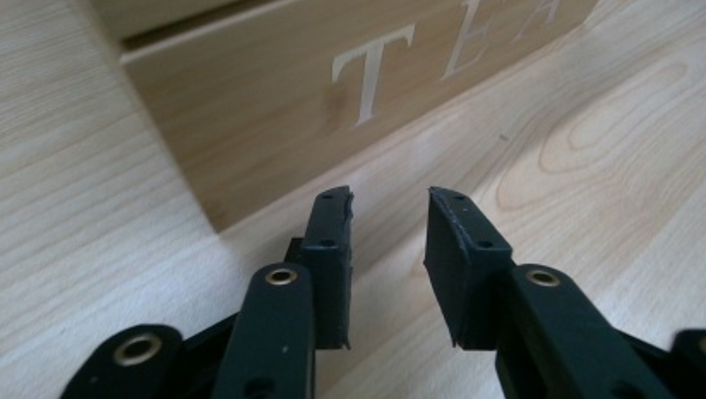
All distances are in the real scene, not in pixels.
How far from the spot at (281, 225) is the spot at (173, 223)? Reply in plain English.

Just about 3.8 centimeters.

Which lies at the greater depth: the spot at (633, 151) or the spot at (281, 225)? Reply in plain English.

Probably the spot at (633, 151).

What's the camera's distance to the spot at (26, 343)? Reply in plain English.

Looks like 10.9 centimeters.

What's the camera depth reading for the spot at (173, 223)? Reply in plain English.

That's 13.1 centimeters.

What distance is the spot at (374, 288) from the camera at? Reply in plain English.

Its depth is about 12.6 centimeters.

Next: the spot at (410, 256) or the spot at (362, 374), which is closer to the camera? Reply in plain English.

I'd say the spot at (362, 374).

In the actual world, the spot at (362, 374) is how far from the spot at (410, 256)? Reply in plain English.

Approximately 4.2 centimeters.

